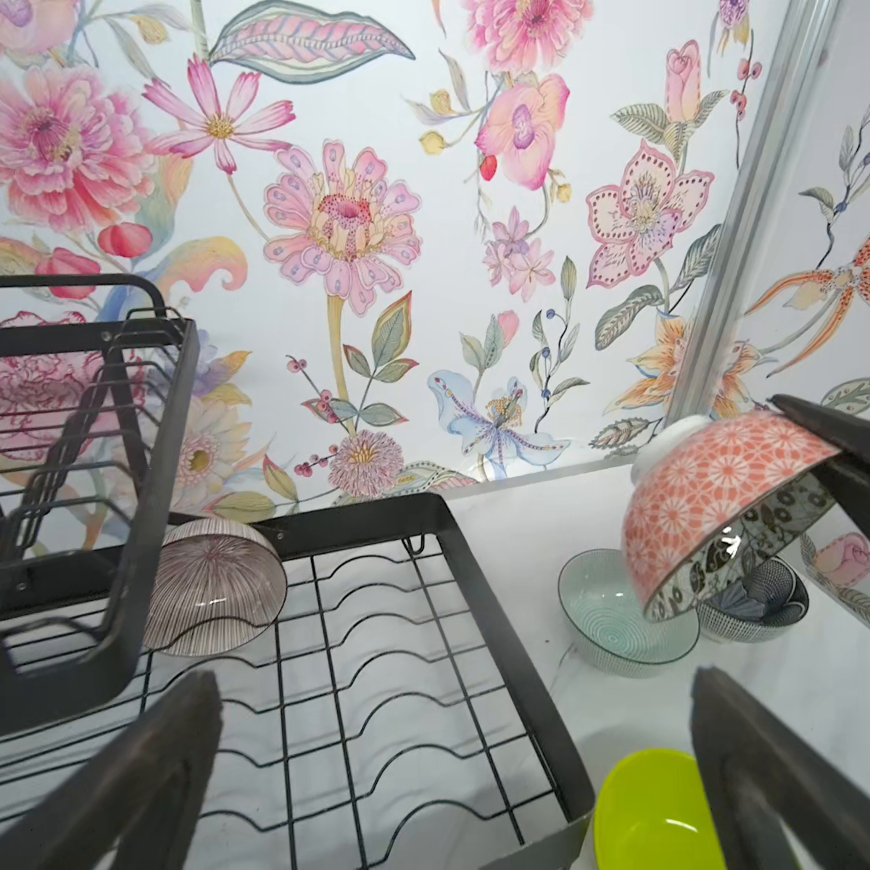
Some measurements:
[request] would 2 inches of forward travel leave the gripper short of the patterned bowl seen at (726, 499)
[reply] Yes.
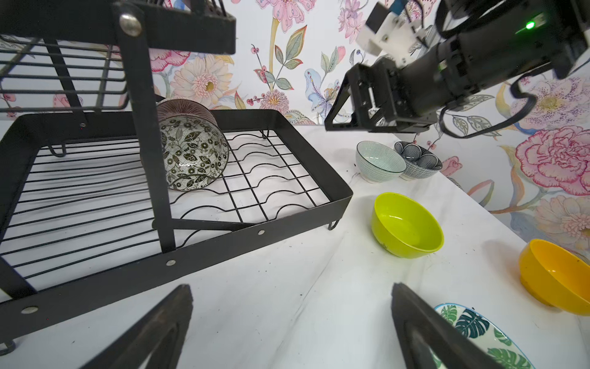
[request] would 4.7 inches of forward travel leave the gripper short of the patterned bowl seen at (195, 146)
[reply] Yes.
